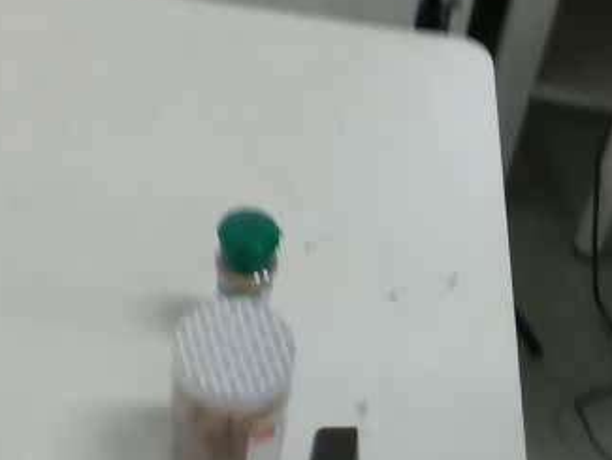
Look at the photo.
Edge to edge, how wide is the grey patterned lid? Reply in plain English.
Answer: Around 6.1 centimetres, I'd say.
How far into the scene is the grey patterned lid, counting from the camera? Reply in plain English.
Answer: The grey patterned lid sits about 59.6 centimetres away.
